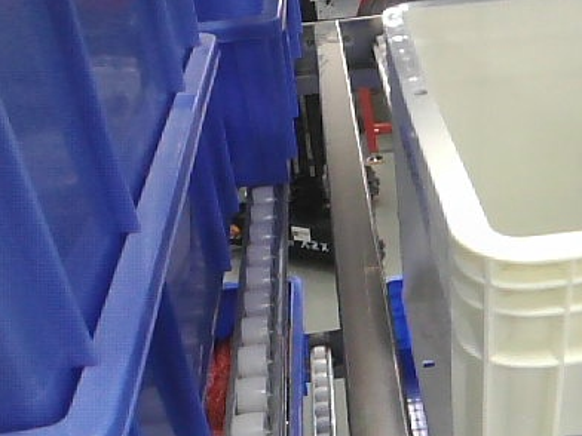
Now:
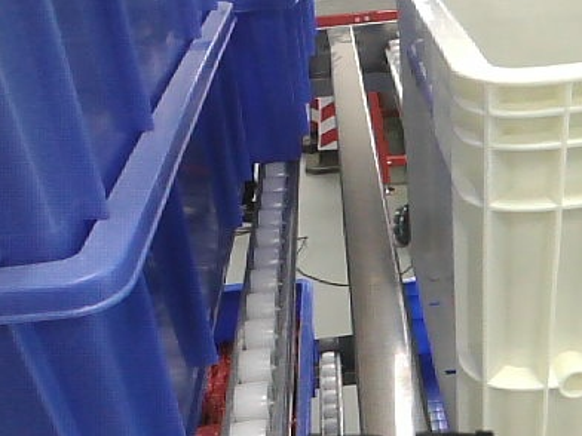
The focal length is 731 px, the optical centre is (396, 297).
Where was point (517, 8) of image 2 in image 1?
[511, 59]
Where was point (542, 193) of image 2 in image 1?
[544, 346]
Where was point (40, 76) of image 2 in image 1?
[19, 246]
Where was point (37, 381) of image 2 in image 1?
out of view
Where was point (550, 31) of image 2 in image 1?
[545, 81]
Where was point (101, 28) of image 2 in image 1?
[80, 144]
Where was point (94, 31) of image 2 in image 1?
[73, 153]
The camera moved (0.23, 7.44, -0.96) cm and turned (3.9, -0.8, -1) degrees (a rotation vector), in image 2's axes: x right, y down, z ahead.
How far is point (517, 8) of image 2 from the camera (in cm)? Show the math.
Match in image 1: (511, 59)
Lens distortion: small
Corrected for the turn = (511, 59) rotated by (-3.9, 0.8, 1) degrees = (523, 115)
Parallax in y = 115 - 8 = 107 px
Pixels from centre = 115 - 297 = -182 px
Depth = (focal length * move down - pixels from centre * move ahead) / parallax = (731 * 7.44 - (-182) * (-0.96)) / 107 = (5438.64 - 174.72) / 107 = 5263.92 / 107 = 49.2 cm
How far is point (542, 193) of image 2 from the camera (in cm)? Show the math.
Match in image 1: (544, 346)
Lens distortion: small
Corrected for the turn = (544, 346) rotated by (-3.9, 0.8, 1) degrees = (554, 399)
Parallax in y = 399 - 193 = 206 px
Pixels from centre = 399 - 297 = 102 px
Depth = (focal length * move down - pixels from centre * move ahead) / parallax = (731 * 7.44 - 102 * (-0.96)) / 206 = (5438.64 - (-97.92)) / 206 = 5536.56 / 206 = 26.9 cm
